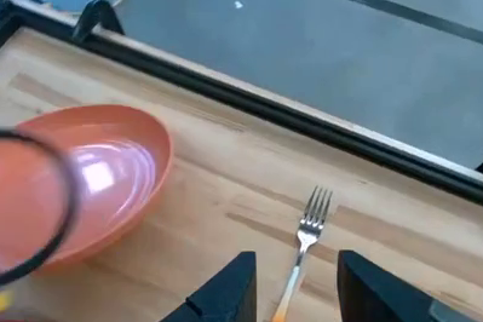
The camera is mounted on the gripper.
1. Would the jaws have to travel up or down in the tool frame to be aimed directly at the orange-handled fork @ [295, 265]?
down
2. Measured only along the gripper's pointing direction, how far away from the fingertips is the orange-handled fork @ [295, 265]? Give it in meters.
0.290 meters
